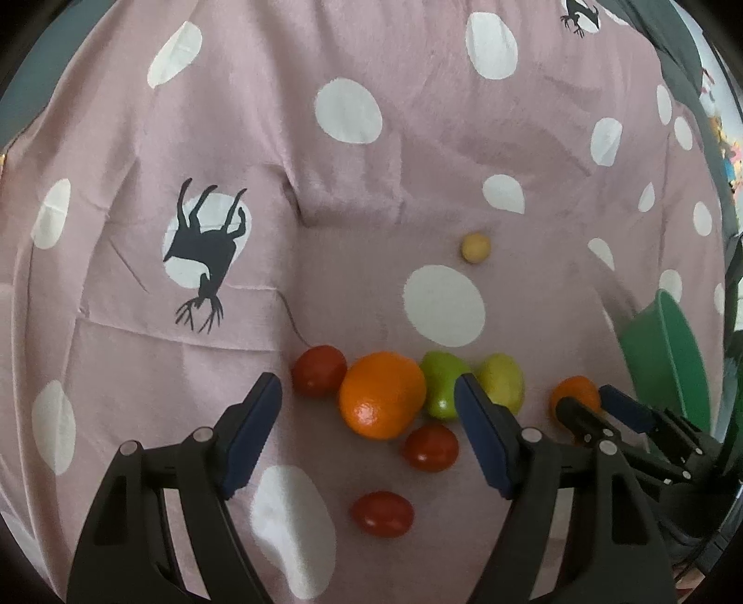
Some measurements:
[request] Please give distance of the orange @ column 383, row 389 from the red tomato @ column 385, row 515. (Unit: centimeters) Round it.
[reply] 6 centimeters
